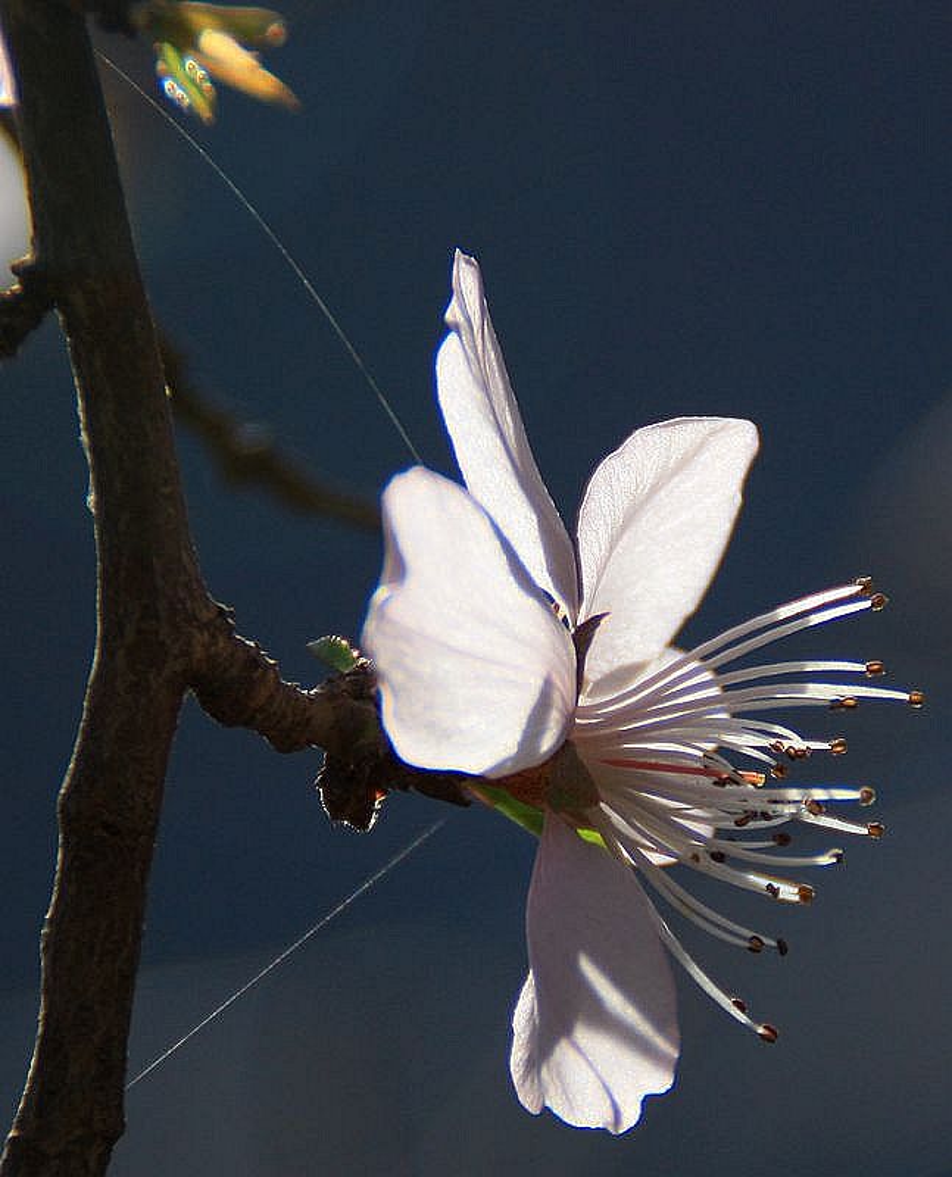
the thin white thread located at (x=278, y=247) depth value: 9 centimeters
the green sepal located at (x=527, y=814) range from camera: 9 centimeters
the white flower located at (x=598, y=706) depth value: 9 centimeters
the brown branch located at (x=258, y=453) camera distance: 9 centimeters
farther from viewpoint the spot at pixel (x=49, y=698) vs the curled petal located at (x=499, y=439): the spot at pixel (x=49, y=698)
the thin white thread located at (x=278, y=247) to the green sepal located at (x=527, y=814) straight line: 3 centimeters
range to the spot at pixel (x=531, y=746): 8 centimeters
